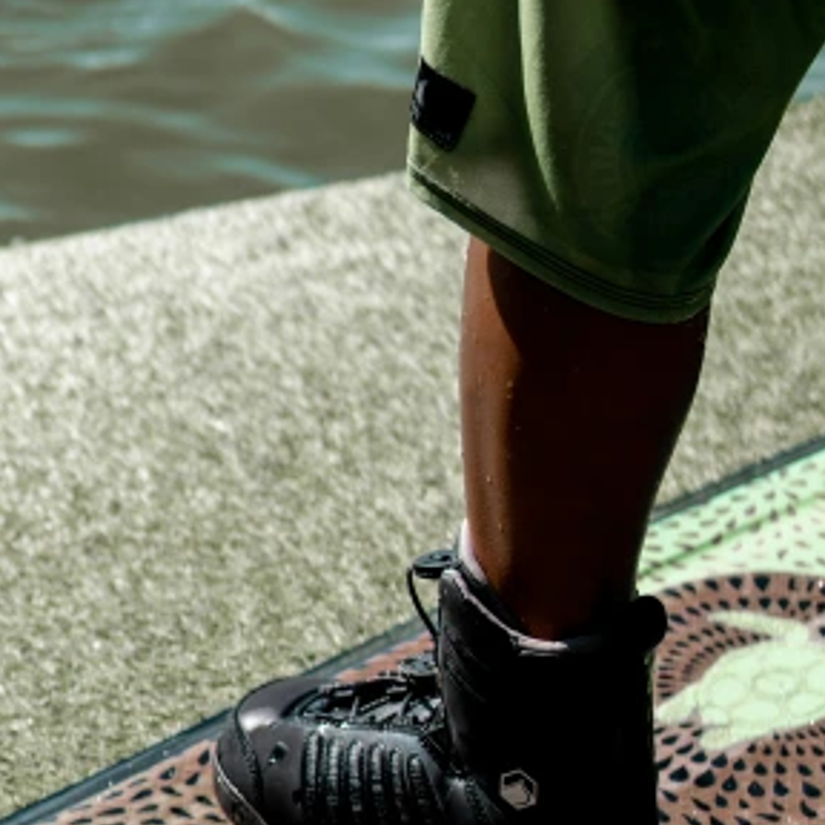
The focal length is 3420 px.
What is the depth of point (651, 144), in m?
1.86
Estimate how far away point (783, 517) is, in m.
2.63
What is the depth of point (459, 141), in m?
1.91
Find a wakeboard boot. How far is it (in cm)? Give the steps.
Pixel: (468, 792)
Edges: (216, 780), (651, 797)
Span in the image = sqrt((651 - 216)**2 + (797 - 780)**2) = 435 px
Real span ~ 28.0 cm
Distance from the camera = focal length * real span / span in the image = 3420 * 28.0 / 435 = 220.1 cm
